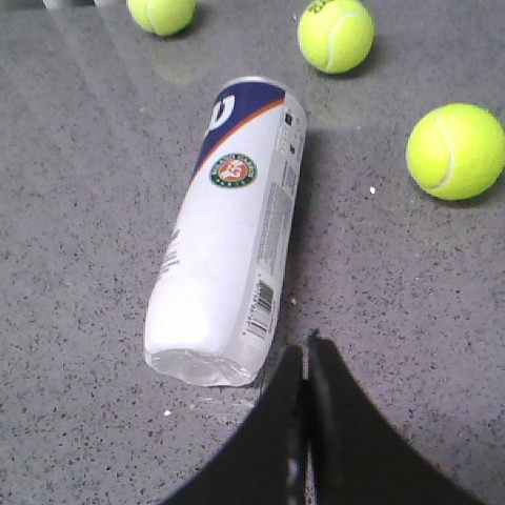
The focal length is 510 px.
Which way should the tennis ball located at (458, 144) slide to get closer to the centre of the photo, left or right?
left
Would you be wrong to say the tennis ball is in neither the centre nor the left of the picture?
no
